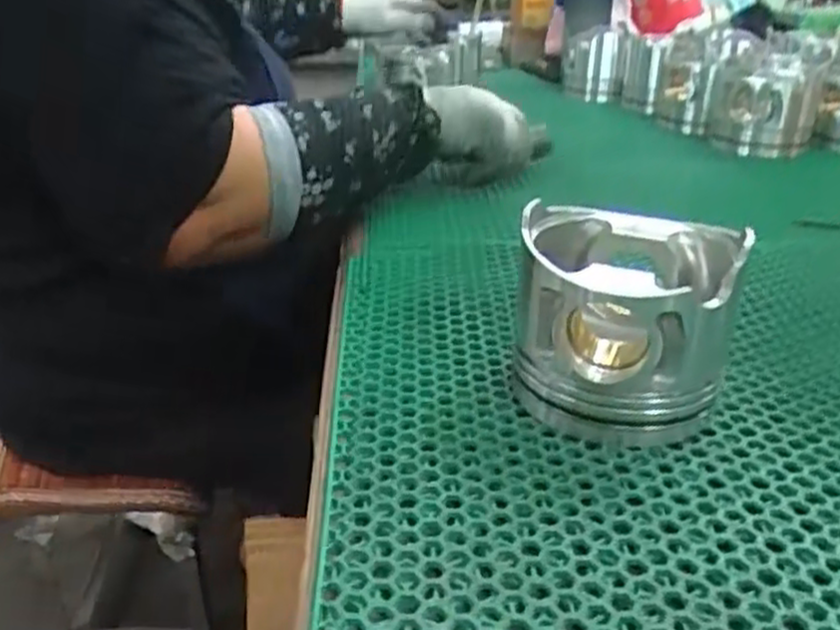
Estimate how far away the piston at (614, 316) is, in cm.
41.7
